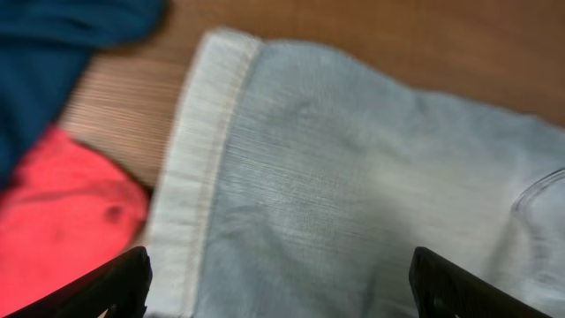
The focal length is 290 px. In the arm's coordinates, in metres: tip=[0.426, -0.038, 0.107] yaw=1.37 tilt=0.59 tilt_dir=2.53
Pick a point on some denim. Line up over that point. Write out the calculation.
Denim: at (369, 168)
Spot straight below the gripper: (239, 218)
Gap right in the picture ~ 0.107 m
Gap up in the picture ~ 0.039 m
Picture right, in the arm's axes = (cos(yaw), sin(yaw)) = (cos(1.37), sin(1.37)) = (0.199, 0.980)
Picture up, in the arm's axes = (-sin(yaw), cos(yaw)) = (-0.980, 0.199)
Move = gap right * picture right + gap up * picture up = 0.107 * (0.199, 0.980) + 0.039 * (-0.980, 0.199) = (-0.017, 0.113) m
New position = tip + move = (0.426, -0.038) + (-0.017, 0.113) = (0.409, 0.075) m
Distance to move = sqrt((-0.017)**2 + 0.113**2) = 0.114 m
Lined up before moving (within 0.02 m)? 0.114 >= 0.02, so no
